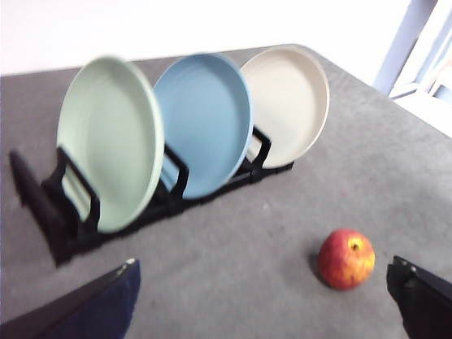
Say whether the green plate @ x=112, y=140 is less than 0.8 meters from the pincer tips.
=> Yes.
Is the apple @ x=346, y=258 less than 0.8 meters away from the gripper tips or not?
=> Yes.
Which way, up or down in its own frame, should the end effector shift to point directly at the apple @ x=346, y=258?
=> Down.
